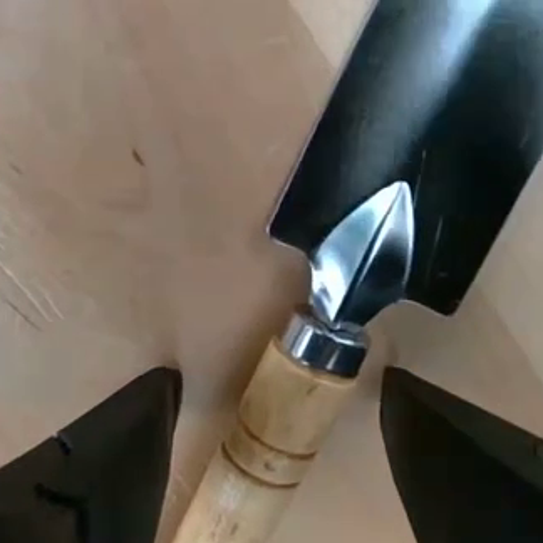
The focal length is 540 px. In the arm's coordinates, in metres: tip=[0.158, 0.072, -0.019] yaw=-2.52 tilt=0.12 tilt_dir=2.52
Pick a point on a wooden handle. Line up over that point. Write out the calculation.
Wooden handle: pixel (258, 470)
Where the gripper would land: (282, 391)
Gap right in the picture ≈ -0.007 m
Gap up in the picture ≈ -0.003 m
Picture right, in the arm's axes = (cos(yaw), sin(yaw)) = (cos(-2.52), sin(-2.52)) = (-0.813, -0.582)
Picture up, in the arm's axes = (-sin(yaw), cos(yaw)) = (0.582, -0.813)
Move = gap right * picture right + gap up * picture up = -0.007 * (-0.813, -0.582) + (-0.003) * (0.582, -0.813) = (0.004, 0.007) m
New position = tip + move = (0.158, 0.072) + (0.004, 0.007) = (0.162, 0.079) m
Length of the move = sqrt(0.004^2 + 0.007^2) = 0.008 m
Lined up already (within 0.02 m)? 0.008 < 0.02, so yes
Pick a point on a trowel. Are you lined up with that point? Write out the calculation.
Trowel: pixel (433, 151)
Where the gripper would land: (282, 391)
Gap right in the picture ≈ 0.018 m
Gap up in the picture ≈ 0.050 m
Picture right, in the arm's axes = (cos(yaw), sin(yaw)) = (cos(-2.52), sin(-2.52)) = (-0.813, -0.582)
Picture up, in the arm's axes = (-sin(yaw), cos(yaw)) = (0.582, -0.813)
Move = gap right * picture right + gap up * picture up = 0.018 * (-0.813, -0.582) + 0.050 * (0.582, -0.813) = (0.014, -0.051) m
New position = tip + move = (0.158, 0.072) + (0.014, -0.051) = (0.172, 0.021) m
Length of the move = sqrt(0.014^2 + (-0.051)^2) = 0.053 m
Lined up (within 0.02 m)? 0.053 >= 0.02, so no
